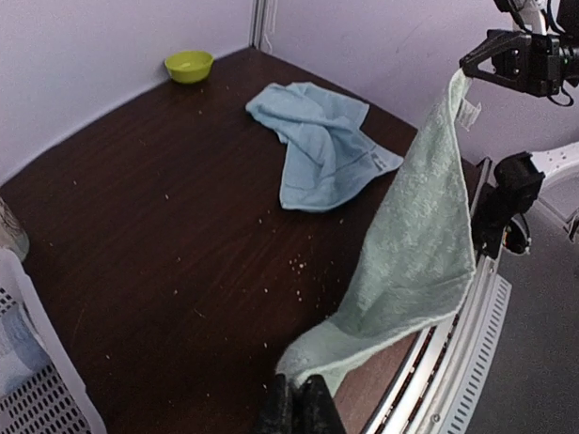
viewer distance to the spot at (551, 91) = 241 millimeters
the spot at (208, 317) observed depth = 365 millimeters
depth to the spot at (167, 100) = 618 millimeters
